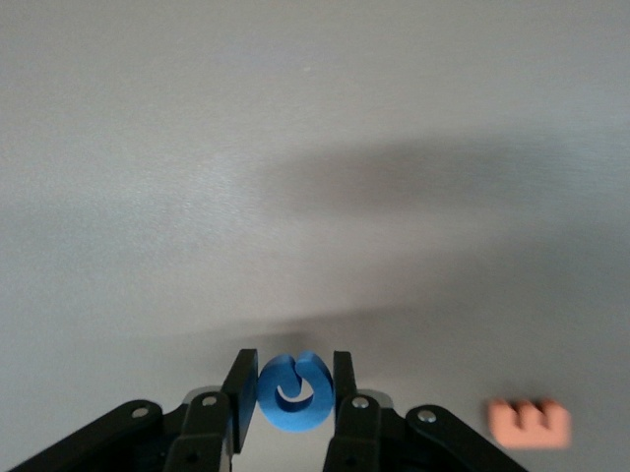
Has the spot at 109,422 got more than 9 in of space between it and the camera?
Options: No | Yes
No
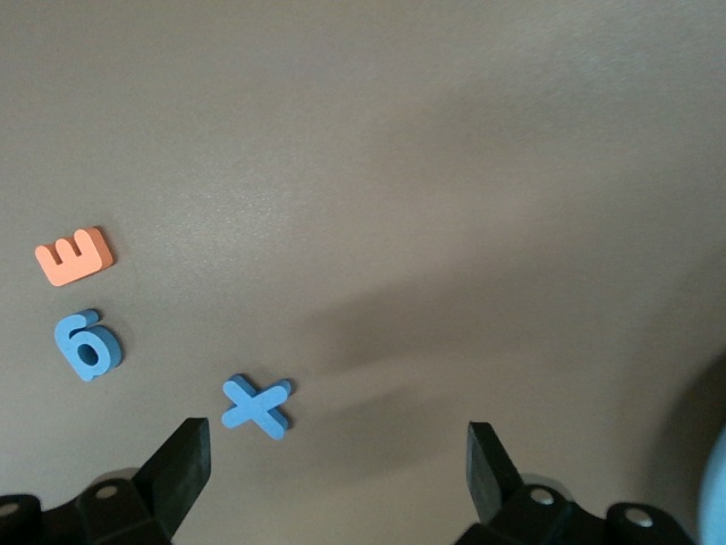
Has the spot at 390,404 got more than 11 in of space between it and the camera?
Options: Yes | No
No
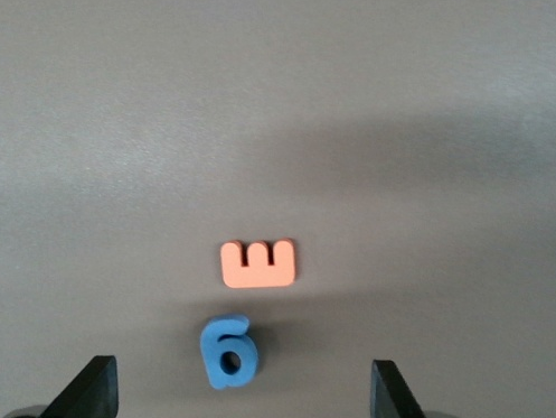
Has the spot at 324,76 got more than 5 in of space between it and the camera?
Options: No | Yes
Yes
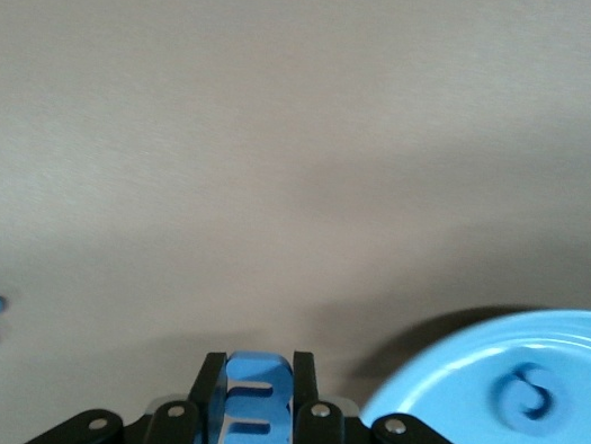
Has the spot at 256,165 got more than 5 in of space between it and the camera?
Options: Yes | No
Yes
